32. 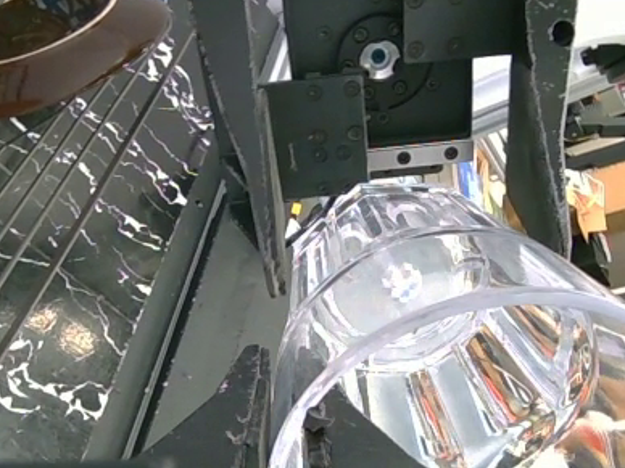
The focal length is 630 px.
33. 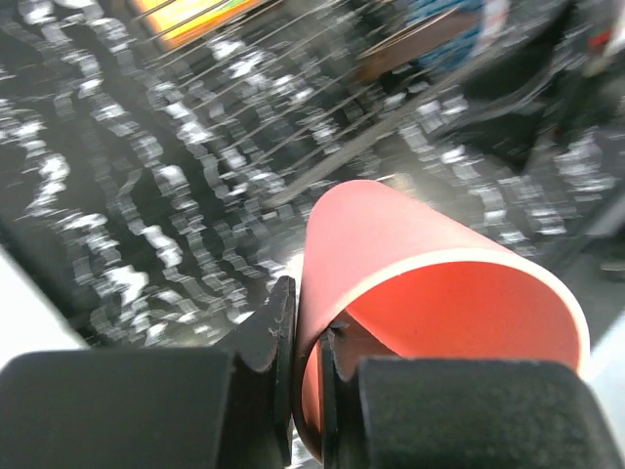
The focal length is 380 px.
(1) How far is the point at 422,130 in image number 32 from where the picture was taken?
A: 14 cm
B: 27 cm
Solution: B: 27 cm
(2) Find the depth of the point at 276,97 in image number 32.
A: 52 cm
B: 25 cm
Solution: B: 25 cm
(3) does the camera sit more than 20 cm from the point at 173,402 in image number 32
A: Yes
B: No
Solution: A: Yes
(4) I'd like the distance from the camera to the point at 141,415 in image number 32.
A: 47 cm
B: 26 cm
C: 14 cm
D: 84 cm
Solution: A: 47 cm
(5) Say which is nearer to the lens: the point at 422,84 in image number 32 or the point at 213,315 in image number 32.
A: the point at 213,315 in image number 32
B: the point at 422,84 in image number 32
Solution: B: the point at 422,84 in image number 32
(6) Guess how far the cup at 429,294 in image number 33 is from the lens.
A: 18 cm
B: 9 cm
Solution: A: 18 cm
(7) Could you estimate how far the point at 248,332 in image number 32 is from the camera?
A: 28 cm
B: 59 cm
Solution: B: 59 cm
